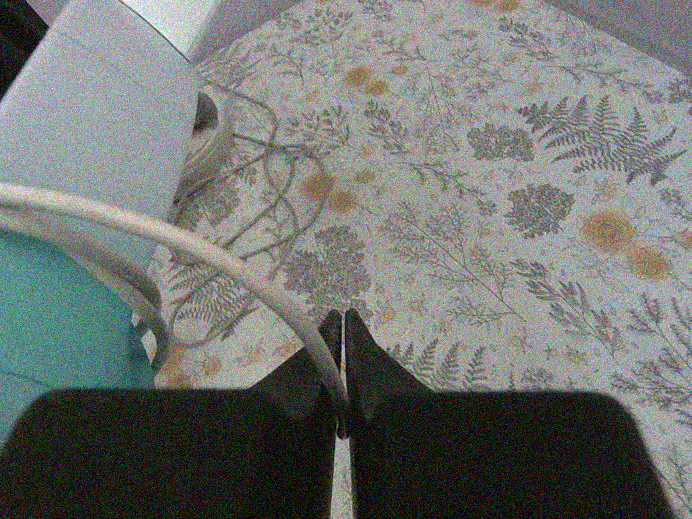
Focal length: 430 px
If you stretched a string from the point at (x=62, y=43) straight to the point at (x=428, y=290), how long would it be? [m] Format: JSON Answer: {"value_m": 0.341}
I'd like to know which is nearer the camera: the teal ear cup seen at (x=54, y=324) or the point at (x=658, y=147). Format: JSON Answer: {"value": "teal ear cup seen at (x=54, y=324)"}
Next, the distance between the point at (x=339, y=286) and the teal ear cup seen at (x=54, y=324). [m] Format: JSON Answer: {"value_m": 0.336}
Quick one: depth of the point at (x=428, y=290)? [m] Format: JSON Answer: {"value_m": 0.382}
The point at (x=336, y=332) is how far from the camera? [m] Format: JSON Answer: {"value_m": 0.120}
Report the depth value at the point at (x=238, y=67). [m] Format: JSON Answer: {"value_m": 0.647}
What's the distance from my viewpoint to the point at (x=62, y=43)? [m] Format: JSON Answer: {"value_m": 0.070}
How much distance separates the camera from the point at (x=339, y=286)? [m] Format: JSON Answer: {"value_m": 0.409}
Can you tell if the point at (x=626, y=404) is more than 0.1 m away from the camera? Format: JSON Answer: {"value": true}
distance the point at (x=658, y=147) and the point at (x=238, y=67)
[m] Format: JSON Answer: {"value_m": 0.557}
